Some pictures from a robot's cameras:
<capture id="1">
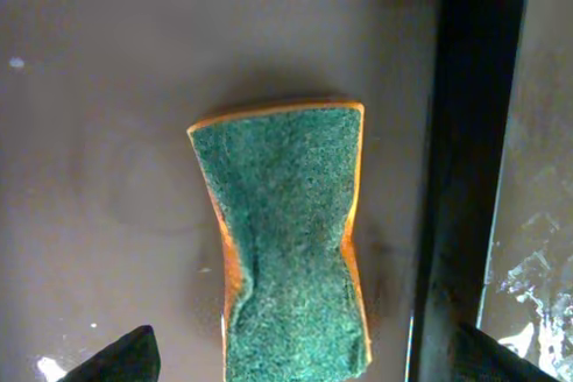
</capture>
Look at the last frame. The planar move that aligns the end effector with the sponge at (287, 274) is 0.2 in to the left and 0.0 in up.
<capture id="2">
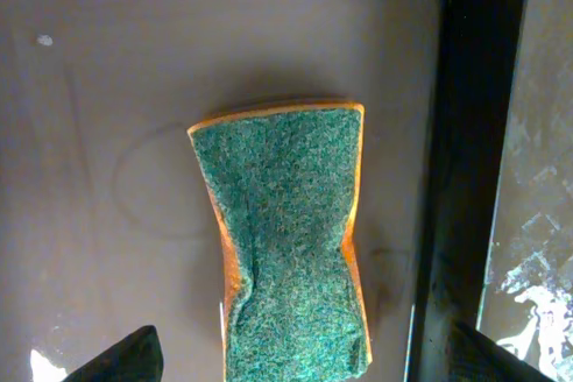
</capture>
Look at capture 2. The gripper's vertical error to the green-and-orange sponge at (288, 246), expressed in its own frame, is 0.3 in up.
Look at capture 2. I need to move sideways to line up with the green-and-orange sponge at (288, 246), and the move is 0.2 in to the left.
